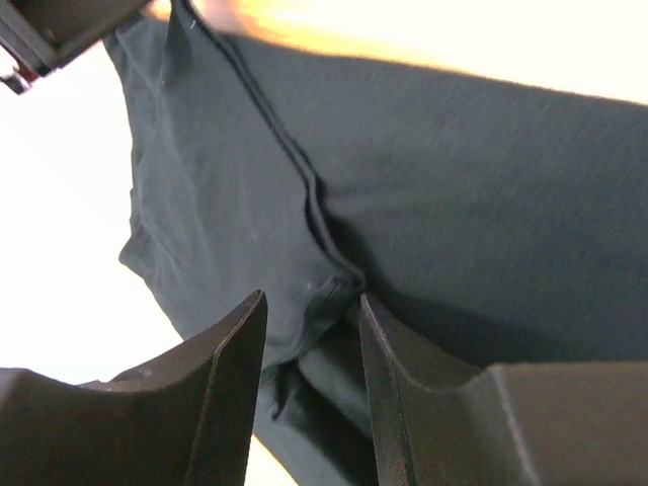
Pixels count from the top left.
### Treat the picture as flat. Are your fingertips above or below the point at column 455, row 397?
Above.

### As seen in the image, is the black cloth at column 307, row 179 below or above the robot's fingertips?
Above.

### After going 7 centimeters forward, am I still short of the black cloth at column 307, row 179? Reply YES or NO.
NO.

